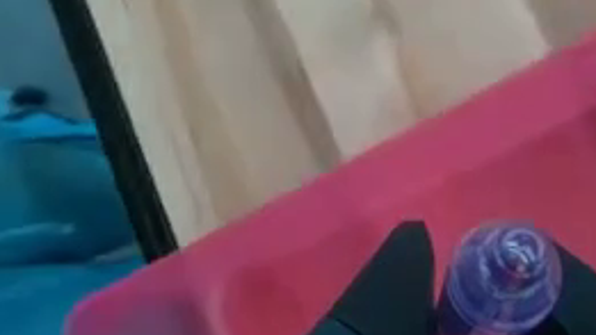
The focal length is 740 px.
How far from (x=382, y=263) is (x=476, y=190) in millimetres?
161

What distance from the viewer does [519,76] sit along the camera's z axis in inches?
9.12

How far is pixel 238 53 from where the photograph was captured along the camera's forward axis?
30.0 cm

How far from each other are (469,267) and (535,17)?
165 mm

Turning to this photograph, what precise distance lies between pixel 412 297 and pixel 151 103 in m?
0.26

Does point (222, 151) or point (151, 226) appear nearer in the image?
point (222, 151)

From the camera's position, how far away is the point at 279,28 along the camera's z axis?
287 millimetres

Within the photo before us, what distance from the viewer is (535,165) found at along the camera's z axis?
231 mm

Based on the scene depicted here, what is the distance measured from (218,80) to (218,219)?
0.06 meters

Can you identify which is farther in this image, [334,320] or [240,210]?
[240,210]

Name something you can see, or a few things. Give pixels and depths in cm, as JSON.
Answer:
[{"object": "purple pen", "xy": [503, 276], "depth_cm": 8.2}]

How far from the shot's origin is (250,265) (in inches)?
12.01

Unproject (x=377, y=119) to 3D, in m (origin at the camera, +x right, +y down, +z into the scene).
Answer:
(0.030, -0.017, 0.265)

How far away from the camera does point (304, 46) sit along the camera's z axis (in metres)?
0.28

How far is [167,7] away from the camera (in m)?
0.32

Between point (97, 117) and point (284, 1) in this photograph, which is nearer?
point (284, 1)

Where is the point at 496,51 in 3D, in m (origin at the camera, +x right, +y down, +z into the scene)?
(0.066, -0.038, 0.235)

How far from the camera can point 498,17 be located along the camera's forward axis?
23.4 cm
